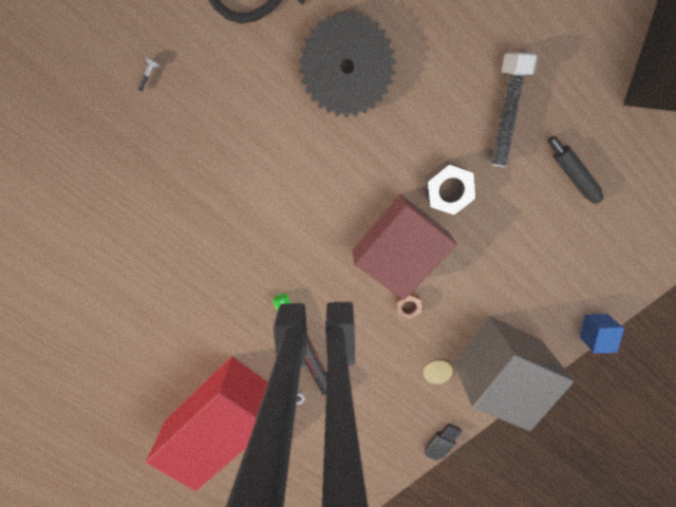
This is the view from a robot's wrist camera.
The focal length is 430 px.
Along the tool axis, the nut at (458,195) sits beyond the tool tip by 0.121 m.
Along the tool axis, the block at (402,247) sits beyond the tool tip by 0.104 m.
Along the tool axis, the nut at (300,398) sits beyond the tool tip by 0.129 m.
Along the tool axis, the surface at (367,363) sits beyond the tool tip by 0.131 m.
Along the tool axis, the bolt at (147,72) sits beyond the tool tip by 0.120 m.
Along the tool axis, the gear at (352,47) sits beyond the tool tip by 0.116 m.
